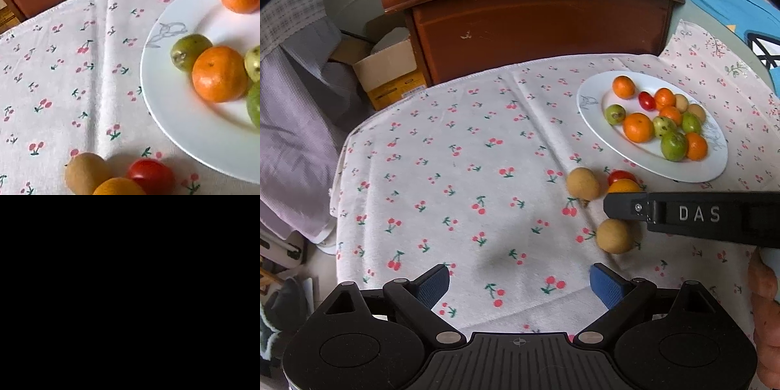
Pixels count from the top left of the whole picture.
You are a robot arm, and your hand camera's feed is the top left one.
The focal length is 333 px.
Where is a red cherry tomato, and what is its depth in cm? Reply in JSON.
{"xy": [150, 175], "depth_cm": 16.9}
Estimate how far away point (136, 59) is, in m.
0.251
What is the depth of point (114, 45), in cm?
27.4
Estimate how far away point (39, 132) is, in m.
0.255
